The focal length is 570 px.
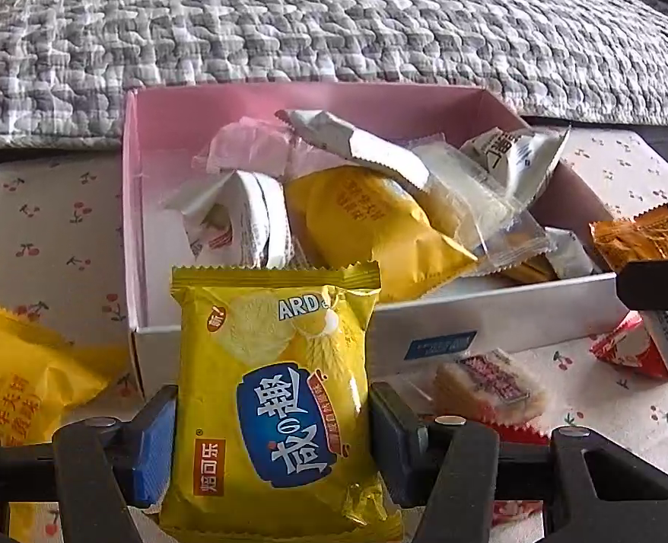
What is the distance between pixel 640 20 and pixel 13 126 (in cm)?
72.8

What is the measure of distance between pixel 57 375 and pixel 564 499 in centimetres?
17.3

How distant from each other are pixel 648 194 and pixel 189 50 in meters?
0.374

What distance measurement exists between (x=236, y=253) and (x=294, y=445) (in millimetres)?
126

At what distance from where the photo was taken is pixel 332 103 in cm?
36.8

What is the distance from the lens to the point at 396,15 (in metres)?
0.423

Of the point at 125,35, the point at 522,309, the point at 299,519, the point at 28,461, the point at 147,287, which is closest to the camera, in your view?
the point at 28,461

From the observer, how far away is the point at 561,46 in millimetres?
472

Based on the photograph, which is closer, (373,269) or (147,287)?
(373,269)

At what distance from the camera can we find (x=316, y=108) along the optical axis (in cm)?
36.5

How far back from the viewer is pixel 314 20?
405 millimetres

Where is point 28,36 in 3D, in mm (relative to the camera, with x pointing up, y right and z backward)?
(176, -224, -353)

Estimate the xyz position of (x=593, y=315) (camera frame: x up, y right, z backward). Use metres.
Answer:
(-0.023, 0.133, -0.270)

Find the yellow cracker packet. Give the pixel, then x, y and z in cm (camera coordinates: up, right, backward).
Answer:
(275, 404), at (-3.1, -1.3, -13.0)

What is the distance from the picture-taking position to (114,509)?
2.73 inches

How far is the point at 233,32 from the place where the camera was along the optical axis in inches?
15.05

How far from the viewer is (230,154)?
0.276m

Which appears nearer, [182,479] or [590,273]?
[182,479]
